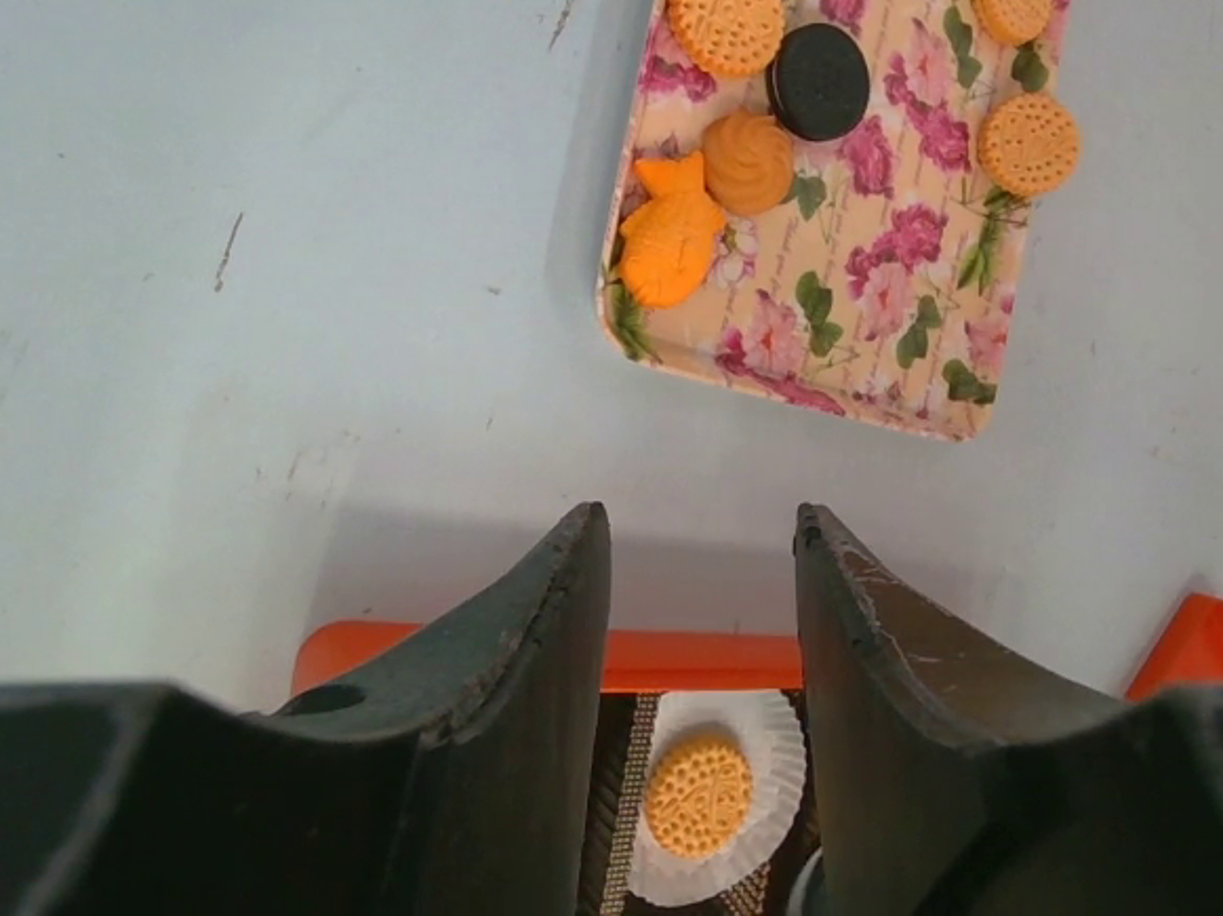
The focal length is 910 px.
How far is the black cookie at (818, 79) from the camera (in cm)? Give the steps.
True size ≈ 4.6 cm
Endpoints: (818, 24), (818, 140)
Size in the image = 140 - 24 = 116 px
Distance = focal length * true size / size in the image = 910 * 4.6 / 116 = 36.1 cm
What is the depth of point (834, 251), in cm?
39.2
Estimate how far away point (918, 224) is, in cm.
41.7
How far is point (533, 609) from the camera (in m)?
0.097
